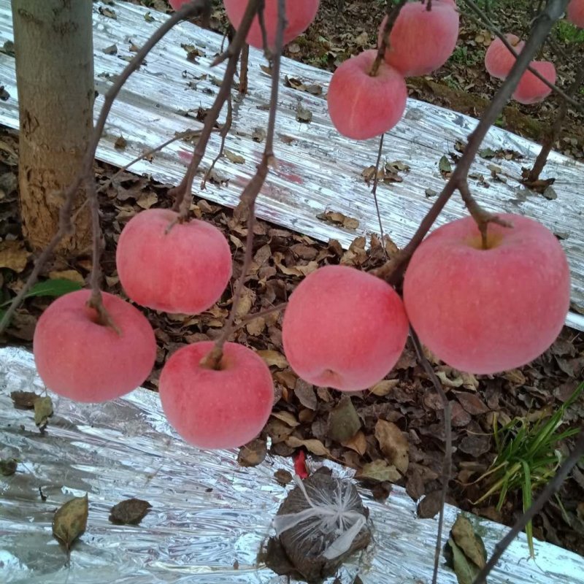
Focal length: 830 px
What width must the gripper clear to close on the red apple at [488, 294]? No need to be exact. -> 9 centimetres
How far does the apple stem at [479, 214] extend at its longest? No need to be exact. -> 4 centimetres
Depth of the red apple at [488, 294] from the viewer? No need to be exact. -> 42 centimetres
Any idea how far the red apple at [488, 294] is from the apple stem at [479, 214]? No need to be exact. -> 4 centimetres
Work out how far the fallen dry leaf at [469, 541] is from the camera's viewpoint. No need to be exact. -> 100 centimetres
